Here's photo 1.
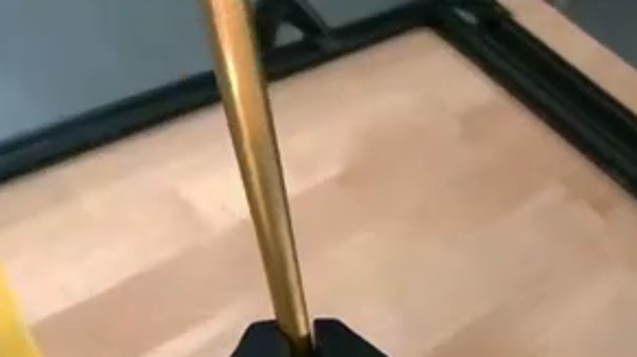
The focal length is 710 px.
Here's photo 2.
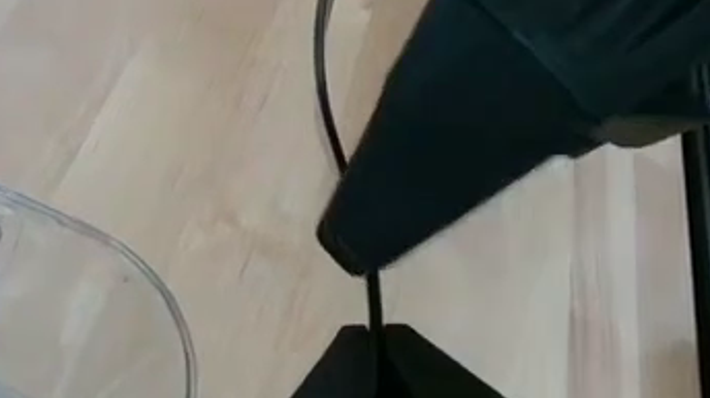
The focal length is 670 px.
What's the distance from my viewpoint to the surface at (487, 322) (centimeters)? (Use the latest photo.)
30.4

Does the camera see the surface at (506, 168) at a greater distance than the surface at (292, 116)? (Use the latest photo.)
No.

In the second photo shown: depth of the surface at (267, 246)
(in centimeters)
26.5

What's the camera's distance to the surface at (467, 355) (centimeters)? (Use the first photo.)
46.1

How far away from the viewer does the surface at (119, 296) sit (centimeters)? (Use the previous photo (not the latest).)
40.7

